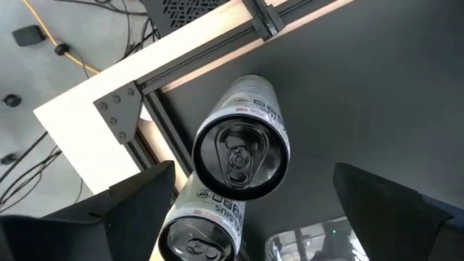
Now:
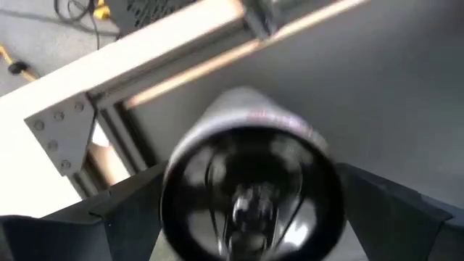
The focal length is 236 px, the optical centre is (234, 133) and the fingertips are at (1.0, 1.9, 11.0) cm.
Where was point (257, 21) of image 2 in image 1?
[260, 24]
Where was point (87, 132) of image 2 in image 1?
[137, 111]
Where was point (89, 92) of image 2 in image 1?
[137, 81]
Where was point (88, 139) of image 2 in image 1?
[138, 117]
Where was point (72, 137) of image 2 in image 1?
[126, 115]
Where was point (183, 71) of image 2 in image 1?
[206, 64]
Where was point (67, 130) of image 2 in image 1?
[122, 110]
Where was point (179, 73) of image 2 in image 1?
[203, 66]
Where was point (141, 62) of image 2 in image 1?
[174, 58]
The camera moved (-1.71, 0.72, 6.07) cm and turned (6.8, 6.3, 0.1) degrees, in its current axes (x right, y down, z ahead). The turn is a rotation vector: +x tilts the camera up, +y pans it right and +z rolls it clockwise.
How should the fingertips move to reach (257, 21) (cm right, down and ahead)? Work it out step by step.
Same point in image 1: (260, 24)
Lens distortion: small
Corrected for the turn = (260, 24) rotated by (-6.8, -6.3, -0.1) degrees = (233, 57)
Disparity in y = 57 - 21 = 36 px
Pixels from centre = 57 - 133 = -76 px
Depth = (focal length × move down - pixels from centre × move ahead) / disparity = (236 × 0.72 - (-76) × 6.07) / 36 = (169.92 - (-461.32)) / 36 = 631.24 / 36 = 17.5 cm
Right of the camera = (x - centre x) × depth / focal length = (257 - 234) × 17.5 / 236 = 1.7 cm
Down from the camera = (y - centre y) × depth / focal length = (21 - 133) × 17.5 / 236 = -8.3 cm
Offset = (right, down, depth) - fingertips = (1.7, -8.3, 17.5) - (1.0, 1.9, 11.0) = (0.7, -10.2, 6.5) cm
If I closed now, would that point be between the fingertips? no
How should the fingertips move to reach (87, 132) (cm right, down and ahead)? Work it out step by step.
Same point in image 1: (137, 111)
Lens distortion: small, but there's too little parallax to triangulate reliably
Depth ≈ 20.0 cm
Right of the camera = (x - centre x) × depth / focal length = (87 - 234) × 20.0 / 236 = -12.5 cm
Down from the camera = (y - centre y) × depth / focal length = (132 - 133) × 20.0 / 236 = -0.1 cm
Offset = (right, down, depth) - fingertips = (-12.5, -0.1, 20.0) - (1.0, 1.9, 11.0) = (-13.5, -2.0, 9.0) cm
If I closed now, would that point be between the fingertips? no
